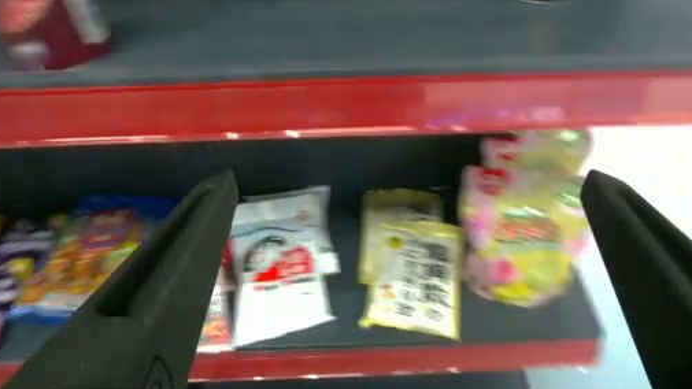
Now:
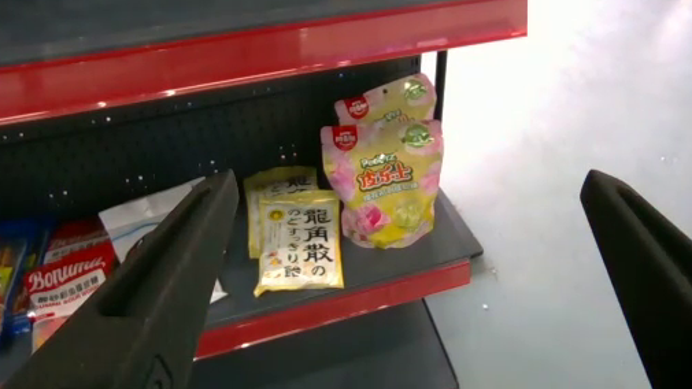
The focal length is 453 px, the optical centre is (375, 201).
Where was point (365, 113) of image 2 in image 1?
[516, 156]
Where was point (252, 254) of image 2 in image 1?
[363, 279]
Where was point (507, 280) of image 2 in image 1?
[613, 346]
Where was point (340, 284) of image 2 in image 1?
[455, 335]
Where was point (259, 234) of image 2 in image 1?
[375, 261]
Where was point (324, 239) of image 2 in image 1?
[443, 280]
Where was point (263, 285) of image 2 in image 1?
[371, 317]
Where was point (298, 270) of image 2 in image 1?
[411, 309]
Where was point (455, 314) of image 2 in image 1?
[547, 370]
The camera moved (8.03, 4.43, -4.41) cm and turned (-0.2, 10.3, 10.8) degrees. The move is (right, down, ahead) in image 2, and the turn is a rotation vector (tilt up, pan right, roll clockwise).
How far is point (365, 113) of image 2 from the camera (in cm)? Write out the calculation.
Same point in image 1: (516, 156)
Lens distortion: small
Corrected for the turn = (516, 156) rotated by (0.2, -10.3, -10.8) degrees = (421, 139)
Disparity in x = 421 − 365 = 56 px
Pixels from centre = 421 − 375 = 46 px
Depth = (focal length × move right − pixels from centre × move ahead) ÷ disparity = (453 × 8.03 − 46 × (-4.41)) ÷ 56 = (3637.59 − (-202.86)) ÷ 56 = 3840.45 ÷ 56 = 68.6 cm
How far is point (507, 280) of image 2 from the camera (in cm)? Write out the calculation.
Same point in image 1: (613, 346)
Lens distortion: small
Corrected for the turn = (613, 346) rotated by (0.2, -10.3, -10.8) degrees = (538, 297)
Disparity in x = 538 − 507 = 31 px
Pixels from centre = 538 − 375 = 163 px
Depth = (focal length × move right − pixels from centre × move ahead) ÷ disparity = (453 × 8.03 − 163 × (-4.41)) ÷ 31 = (3637.59 − (-718.83)) ÷ 31 = 4356.42 ÷ 31 = 140.5 cm
